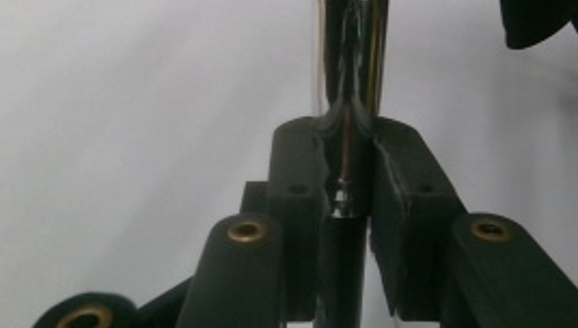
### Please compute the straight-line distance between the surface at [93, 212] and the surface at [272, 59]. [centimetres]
approximately 14.2 cm

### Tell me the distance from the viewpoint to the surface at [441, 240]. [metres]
approximately 0.073 m

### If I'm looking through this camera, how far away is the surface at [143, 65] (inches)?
approximately 11.0 in

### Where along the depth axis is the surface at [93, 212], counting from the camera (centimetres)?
approximately 21.1 cm

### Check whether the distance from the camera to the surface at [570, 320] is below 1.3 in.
no

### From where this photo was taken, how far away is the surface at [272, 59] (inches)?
approximately 11.5 in

